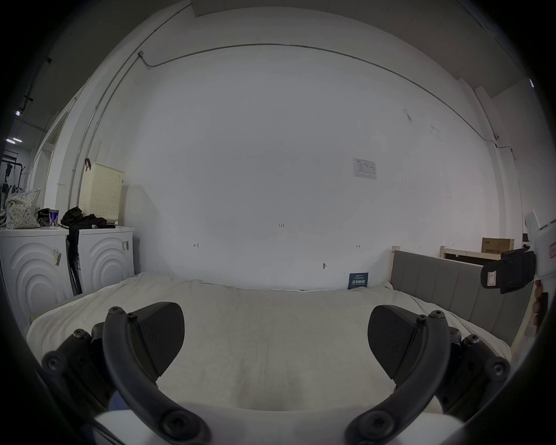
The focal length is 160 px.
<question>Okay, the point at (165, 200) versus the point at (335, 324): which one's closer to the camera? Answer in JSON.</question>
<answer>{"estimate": "point at (335, 324)"}</answer>
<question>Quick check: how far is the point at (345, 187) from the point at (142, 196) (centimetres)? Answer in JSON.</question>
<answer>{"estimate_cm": 175.2}</answer>
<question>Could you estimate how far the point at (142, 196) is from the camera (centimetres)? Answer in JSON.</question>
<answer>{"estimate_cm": 115.3}</answer>
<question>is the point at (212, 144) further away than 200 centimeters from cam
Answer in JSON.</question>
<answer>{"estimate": false}</answer>
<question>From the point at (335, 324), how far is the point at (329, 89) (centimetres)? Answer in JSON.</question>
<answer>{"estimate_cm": 187.2}</answer>
